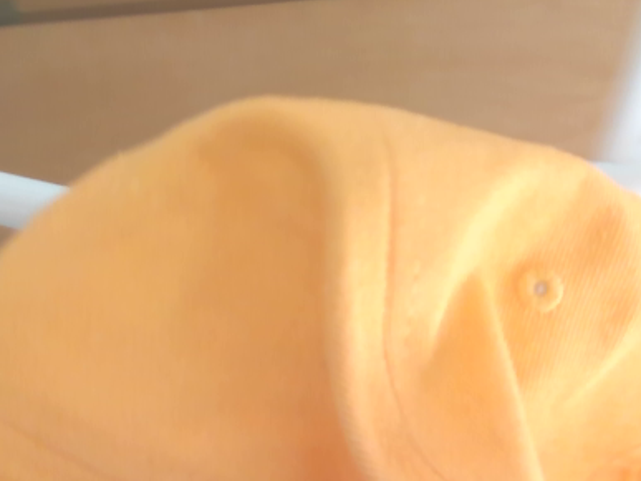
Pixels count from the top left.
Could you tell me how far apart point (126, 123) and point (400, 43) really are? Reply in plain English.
The real-world distance between point (126, 123) and point (400, 43) is approximately 0.54 metres.

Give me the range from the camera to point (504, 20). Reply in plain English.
In this image, the depth of point (504, 20) is roughly 1.54 metres.

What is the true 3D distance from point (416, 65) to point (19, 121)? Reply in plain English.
The distance separating point (416, 65) and point (19, 121) is roughly 0.78 metres.

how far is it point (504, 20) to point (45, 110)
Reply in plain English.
A straight line from point (504, 20) to point (45, 110) would be 0.87 metres long.

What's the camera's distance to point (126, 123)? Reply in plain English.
The distance between the camera and point (126, 123) comes out to 1.82 metres.

